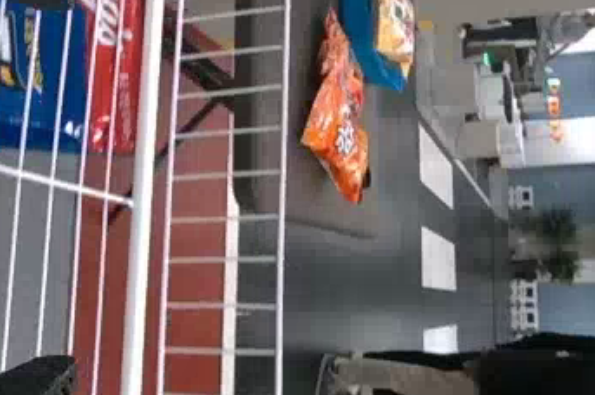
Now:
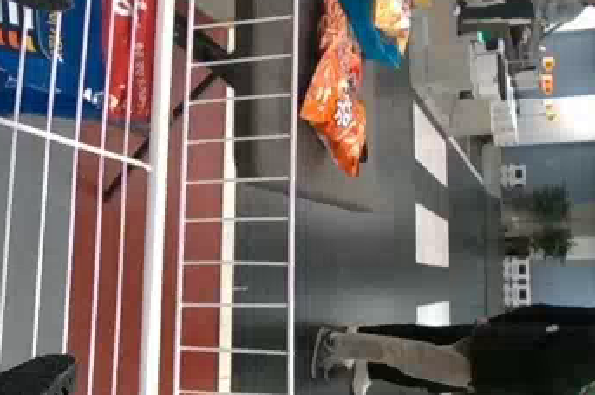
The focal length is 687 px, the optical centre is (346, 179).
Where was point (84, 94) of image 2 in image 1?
[62, 128]
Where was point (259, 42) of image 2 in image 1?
[258, 68]
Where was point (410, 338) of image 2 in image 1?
[416, 364]
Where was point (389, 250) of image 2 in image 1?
[394, 274]
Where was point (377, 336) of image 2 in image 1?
[382, 362]
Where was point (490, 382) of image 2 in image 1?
out of view
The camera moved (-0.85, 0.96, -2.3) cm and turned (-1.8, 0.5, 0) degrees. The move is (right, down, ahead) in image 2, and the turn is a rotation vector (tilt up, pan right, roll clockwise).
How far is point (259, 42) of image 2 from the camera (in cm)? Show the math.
Same point in image 1: (258, 68)
Lens distortion: small
Without the rotation = (258, 68) rotated by (1.8, -0.5, 0) degrees = (251, 46)
Parallax in x = 251 - 259 = -8 px, too small to triangulate
Estimated depth ≈ 108.7 cm
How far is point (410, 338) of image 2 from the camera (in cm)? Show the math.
Same point in image 1: (416, 364)
Lens distortion: small
Without the rotation = (416, 364) rotated by (1.8, -0.5, 0) degrees = (409, 341)
Parallax in y = 341 - 338 = 3 px, too small to triangulate
Estimated depth ≈ 335.1 cm
